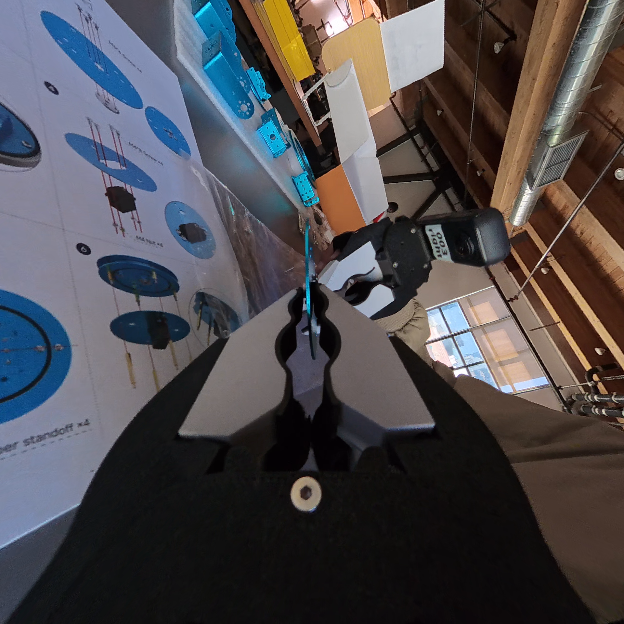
- range to the instruction sheet near column 84, row 202: 11 cm
- range to the spot at pixel column 540, row 517: 24 cm
- farther of the spot at pixel column 241, row 435 and the spot at pixel column 407, row 306: the spot at pixel column 407, row 306
- the spot at pixel column 229, row 150 camera range: 28 cm
- the spot at pixel column 324, row 130 camera distance: 299 cm
- distance to the spot at pixel column 459, row 5 minus distance to the spot at pixel column 236, row 403: 431 cm
- est. distance the instruction sheet near column 84, row 202 to the spot at pixel column 236, row 403: 11 cm
